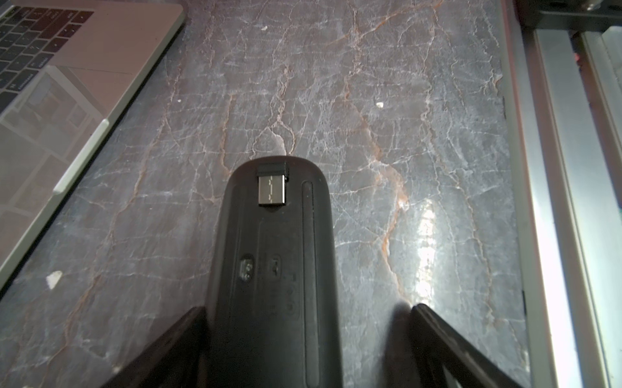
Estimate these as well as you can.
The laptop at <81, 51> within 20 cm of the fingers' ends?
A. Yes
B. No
B
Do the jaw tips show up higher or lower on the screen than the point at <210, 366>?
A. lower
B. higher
B
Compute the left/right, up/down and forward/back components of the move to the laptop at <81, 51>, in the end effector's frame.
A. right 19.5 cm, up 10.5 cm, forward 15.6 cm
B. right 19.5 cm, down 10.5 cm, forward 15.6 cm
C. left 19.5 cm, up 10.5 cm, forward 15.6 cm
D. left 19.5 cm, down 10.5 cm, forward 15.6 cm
C
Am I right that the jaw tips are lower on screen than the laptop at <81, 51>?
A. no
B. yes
B
